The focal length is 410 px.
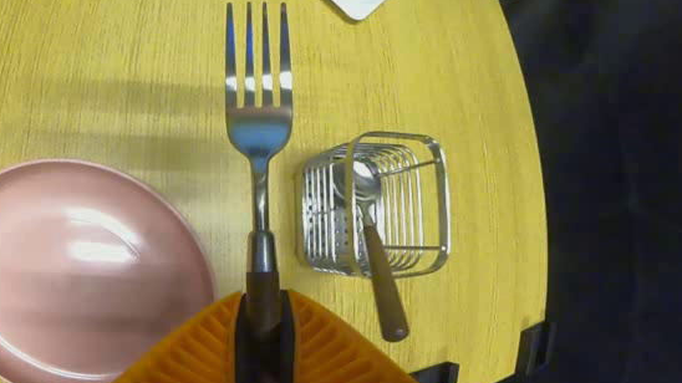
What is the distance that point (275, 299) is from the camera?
0.423 feet

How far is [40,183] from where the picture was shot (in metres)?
0.223

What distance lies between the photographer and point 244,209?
1.000 ft

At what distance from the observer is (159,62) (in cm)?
28.8

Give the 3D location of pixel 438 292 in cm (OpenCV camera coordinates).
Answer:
(9.7, 11.4, 38.0)

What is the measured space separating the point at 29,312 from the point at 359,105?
33.8cm

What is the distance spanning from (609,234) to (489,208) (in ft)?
1.144

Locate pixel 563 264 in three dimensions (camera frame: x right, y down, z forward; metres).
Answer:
(0.403, 0.160, 0.651)

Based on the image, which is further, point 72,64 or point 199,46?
point 199,46

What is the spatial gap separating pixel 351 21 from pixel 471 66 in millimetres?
163

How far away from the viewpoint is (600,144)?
616 mm

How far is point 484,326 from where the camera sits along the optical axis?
406mm

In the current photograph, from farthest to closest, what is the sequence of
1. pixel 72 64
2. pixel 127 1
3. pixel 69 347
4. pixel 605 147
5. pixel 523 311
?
pixel 605 147 > pixel 523 311 > pixel 127 1 > pixel 72 64 > pixel 69 347

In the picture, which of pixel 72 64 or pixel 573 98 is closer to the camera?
pixel 72 64

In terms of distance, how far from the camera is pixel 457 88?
1.413ft

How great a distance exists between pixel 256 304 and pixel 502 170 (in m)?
0.388

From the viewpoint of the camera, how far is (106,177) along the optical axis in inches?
9.53

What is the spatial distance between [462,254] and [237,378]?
0.342 metres

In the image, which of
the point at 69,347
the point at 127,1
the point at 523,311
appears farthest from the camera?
the point at 523,311

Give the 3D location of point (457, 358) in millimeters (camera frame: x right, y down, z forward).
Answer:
(127, 202, 384)

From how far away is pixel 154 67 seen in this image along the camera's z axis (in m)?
0.286

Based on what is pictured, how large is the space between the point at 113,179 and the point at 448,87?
34.9 centimetres

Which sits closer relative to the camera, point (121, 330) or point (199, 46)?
point (121, 330)
